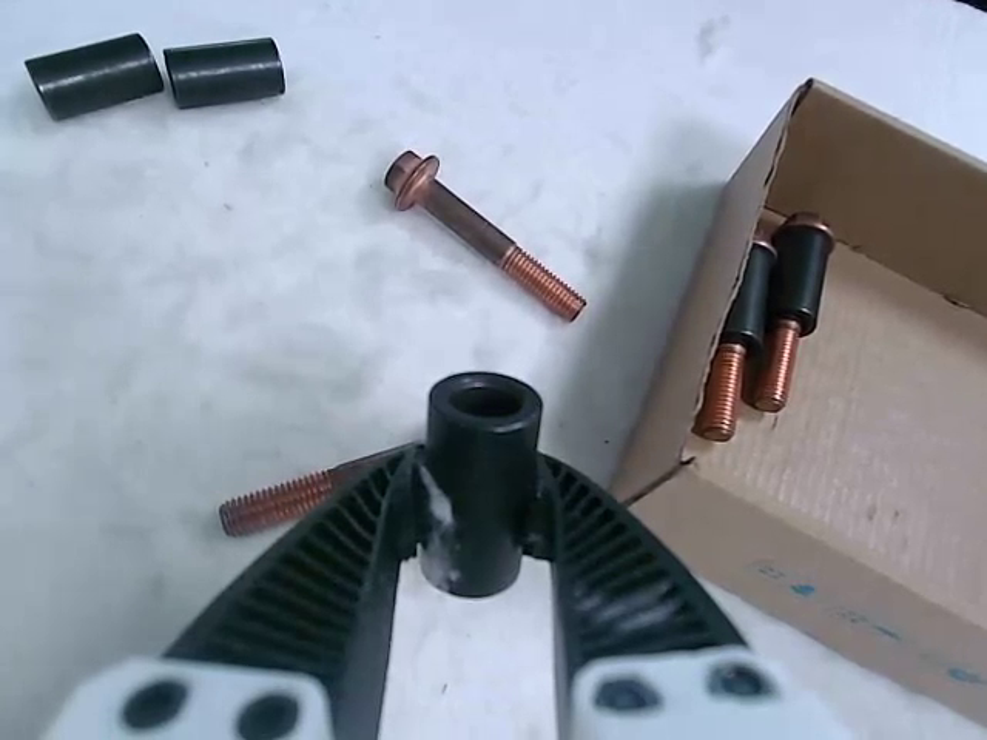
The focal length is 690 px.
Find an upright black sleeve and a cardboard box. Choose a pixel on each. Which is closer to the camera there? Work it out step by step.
Upright black sleeve: pixel (481, 501), depth ≈ 12.0 cm
Cardboard box: pixel (864, 463), depth ≈ 22.3 cm
Depths: 12.0 < 22.3
Closer to the camera: upright black sleeve
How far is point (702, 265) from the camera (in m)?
0.234
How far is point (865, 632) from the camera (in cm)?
17.7
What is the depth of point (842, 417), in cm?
22.9
